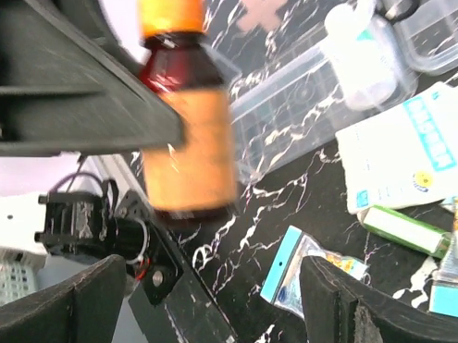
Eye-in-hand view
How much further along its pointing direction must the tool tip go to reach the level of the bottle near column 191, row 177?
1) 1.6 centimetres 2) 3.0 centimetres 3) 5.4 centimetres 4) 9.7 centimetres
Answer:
2
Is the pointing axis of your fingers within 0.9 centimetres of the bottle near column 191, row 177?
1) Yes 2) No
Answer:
2
